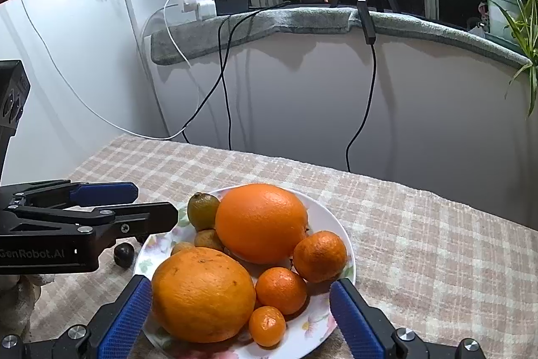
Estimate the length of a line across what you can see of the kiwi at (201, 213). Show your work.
Physical size: about 3.4 cm
Edges: (197, 230), (206, 193)
Size in the image = sqrt((206 - 197)^2 + (230 - 193)^2) = 38 px
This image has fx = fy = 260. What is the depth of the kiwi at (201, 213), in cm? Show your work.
Depth = focal length * physical size / size in the image = 260 * 3.4 / 38 = 23.3 cm
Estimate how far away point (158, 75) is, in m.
0.533
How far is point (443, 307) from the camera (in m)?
0.157
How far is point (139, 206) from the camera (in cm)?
14.1
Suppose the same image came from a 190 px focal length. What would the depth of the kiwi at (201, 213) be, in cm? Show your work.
Depth = focal length * physical size / size in the image = 190 * 3.4 / 38 = 17.0 cm
